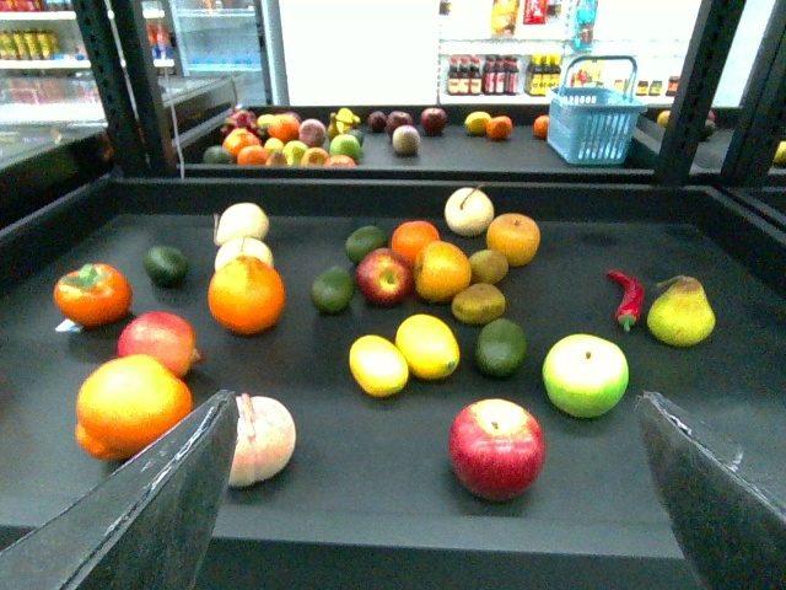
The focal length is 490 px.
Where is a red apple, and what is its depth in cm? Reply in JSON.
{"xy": [495, 449], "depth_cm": 40.6}
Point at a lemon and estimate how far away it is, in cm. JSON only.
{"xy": [428, 346], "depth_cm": 56.8}
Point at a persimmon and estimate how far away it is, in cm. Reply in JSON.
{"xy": [92, 294], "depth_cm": 65.2}
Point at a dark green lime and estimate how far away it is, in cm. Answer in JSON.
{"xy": [500, 348], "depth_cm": 57.2}
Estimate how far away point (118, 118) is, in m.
1.128
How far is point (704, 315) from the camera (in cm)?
61.8
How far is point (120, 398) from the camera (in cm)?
43.6
